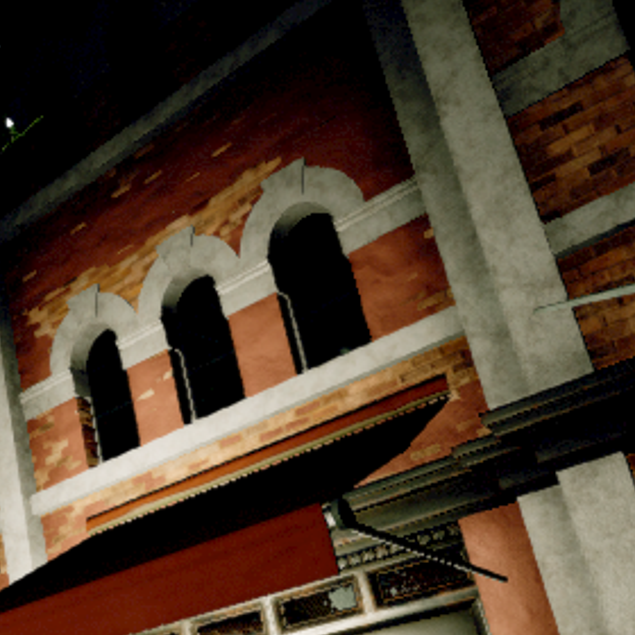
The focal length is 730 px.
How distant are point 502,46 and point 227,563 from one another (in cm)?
312

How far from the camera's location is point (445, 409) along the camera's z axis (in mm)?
4233

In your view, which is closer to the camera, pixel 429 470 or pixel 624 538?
pixel 624 538

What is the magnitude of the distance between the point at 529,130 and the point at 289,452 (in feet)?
7.46

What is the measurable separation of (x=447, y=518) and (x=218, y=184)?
9.70 feet

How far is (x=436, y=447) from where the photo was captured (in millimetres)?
4192

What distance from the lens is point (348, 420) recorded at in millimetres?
4480

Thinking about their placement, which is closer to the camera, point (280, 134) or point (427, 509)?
point (427, 509)

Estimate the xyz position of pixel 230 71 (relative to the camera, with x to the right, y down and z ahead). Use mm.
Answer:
(-633, -1690, 5666)

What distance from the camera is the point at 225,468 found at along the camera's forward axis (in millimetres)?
4829

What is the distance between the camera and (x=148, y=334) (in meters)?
5.51

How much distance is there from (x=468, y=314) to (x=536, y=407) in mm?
1067

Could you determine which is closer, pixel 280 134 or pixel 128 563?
pixel 128 563

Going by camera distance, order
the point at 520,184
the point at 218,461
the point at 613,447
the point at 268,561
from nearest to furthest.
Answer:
the point at 268,561 → the point at 613,447 → the point at 520,184 → the point at 218,461

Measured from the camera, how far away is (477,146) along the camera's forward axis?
3.92m

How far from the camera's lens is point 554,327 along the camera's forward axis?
11.3 feet

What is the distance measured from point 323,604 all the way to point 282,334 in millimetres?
1807

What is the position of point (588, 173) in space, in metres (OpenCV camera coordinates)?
(1.30, -0.65, 3.76)

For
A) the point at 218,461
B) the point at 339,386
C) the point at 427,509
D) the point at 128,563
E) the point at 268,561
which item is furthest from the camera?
the point at 218,461

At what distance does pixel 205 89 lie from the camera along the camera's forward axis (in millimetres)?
5748

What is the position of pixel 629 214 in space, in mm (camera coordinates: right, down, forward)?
(1421, -435, 3525)

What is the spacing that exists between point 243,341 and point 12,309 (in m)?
2.52

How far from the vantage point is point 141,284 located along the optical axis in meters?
5.70
